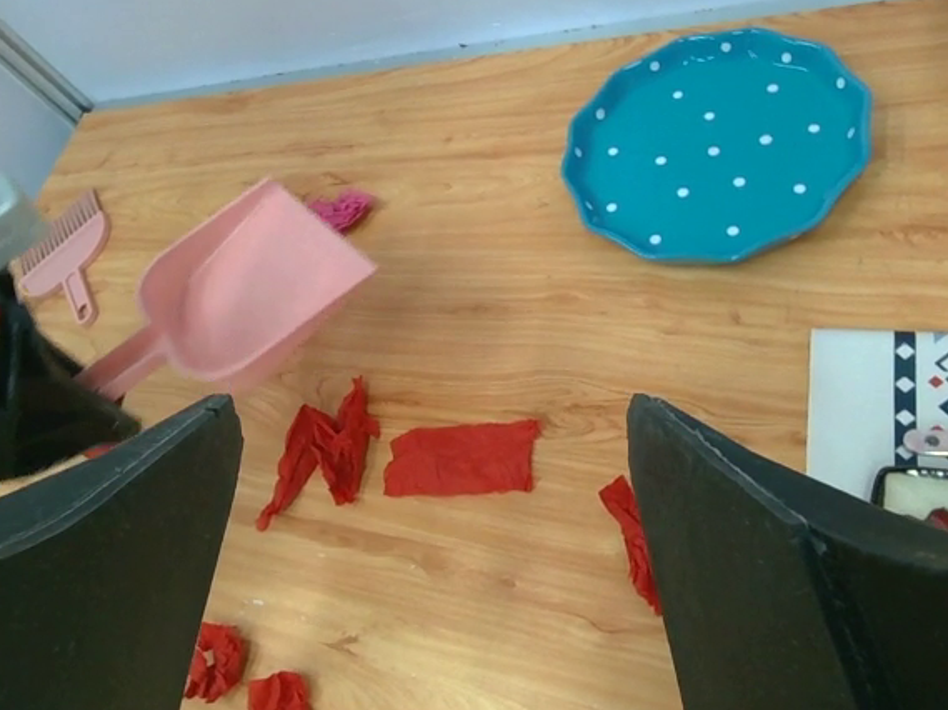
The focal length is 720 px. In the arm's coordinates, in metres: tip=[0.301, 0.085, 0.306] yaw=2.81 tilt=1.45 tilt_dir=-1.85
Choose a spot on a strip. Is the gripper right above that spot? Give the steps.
Strip: pixel (459, 457)
Where the gripper would land: (642, 630)
Error right in the picture ≈ -0.102 m
Error up in the picture ≈ 0.111 m
Picture right, in the arm's axes = (cos(yaw), sin(yaw)) = (cos(2.81), sin(2.81)) = (-0.946, 0.326)
Picture up, in the arm's axes = (-sin(yaw), cos(yaw)) = (-0.326, -0.946)
Move = error right * picture right + error up * picture up = -0.102 * (-0.946, 0.326) + 0.111 * (-0.326, -0.946) = (0.060, -0.138) m
Goal = tip + move = (0.301, 0.085) + (0.060, -0.138) = (0.361, -0.053) m
Distance to move = sqrt(0.060^2 + (-0.138)^2) = 0.150 m
Lined up (within 0.02 m)? 0.150 >= 0.02, so no
